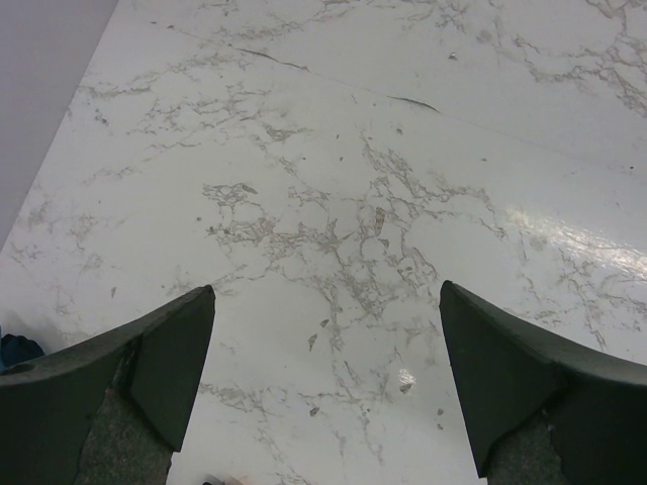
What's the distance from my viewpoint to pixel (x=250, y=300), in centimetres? 38.5 centimetres
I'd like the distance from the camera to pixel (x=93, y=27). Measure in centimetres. 46.2 centimetres
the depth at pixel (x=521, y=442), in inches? 3.4 inches
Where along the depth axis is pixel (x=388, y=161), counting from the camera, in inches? 14.5 inches
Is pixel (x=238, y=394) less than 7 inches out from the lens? No
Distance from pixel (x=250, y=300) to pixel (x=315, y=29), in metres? 0.282 metres
